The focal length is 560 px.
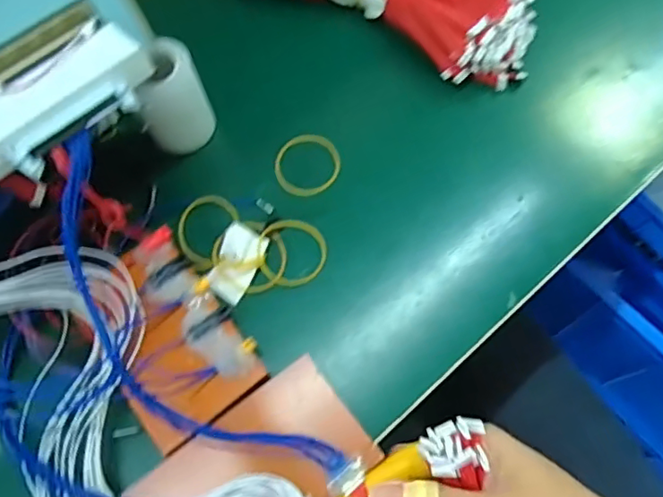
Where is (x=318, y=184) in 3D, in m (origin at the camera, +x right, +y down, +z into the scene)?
(-0.009, -0.045, 0.391)

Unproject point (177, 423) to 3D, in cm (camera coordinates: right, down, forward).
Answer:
(-7.7, 8.8, 29.1)

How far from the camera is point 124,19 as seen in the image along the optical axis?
0.298 metres

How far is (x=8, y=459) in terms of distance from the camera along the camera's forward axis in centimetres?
32.3

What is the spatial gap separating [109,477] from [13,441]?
59 millimetres

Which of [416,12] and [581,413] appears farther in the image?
[581,413]

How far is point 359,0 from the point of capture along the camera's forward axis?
0.429m

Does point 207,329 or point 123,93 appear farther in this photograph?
point 207,329

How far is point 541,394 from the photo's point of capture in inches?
20.91

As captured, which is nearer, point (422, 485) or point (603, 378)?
point (422, 485)

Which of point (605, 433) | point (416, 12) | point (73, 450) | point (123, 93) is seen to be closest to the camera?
point (123, 93)

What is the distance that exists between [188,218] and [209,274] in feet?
0.160

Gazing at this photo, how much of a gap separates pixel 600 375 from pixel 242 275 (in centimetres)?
64.1

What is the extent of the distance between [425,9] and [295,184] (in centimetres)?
15.9

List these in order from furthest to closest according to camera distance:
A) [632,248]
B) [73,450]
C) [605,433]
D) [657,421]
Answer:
[657,421]
[632,248]
[605,433]
[73,450]

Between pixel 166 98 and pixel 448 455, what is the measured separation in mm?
270

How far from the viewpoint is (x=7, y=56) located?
28.3 centimetres

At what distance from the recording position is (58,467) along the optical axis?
31.5 centimetres

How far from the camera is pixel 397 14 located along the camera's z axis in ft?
1.347

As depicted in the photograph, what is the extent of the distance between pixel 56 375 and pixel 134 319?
0.058m

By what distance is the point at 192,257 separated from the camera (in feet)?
1.223

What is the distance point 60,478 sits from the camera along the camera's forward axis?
12.38 inches

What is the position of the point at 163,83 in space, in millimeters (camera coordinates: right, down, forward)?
(-104, -103, 355)
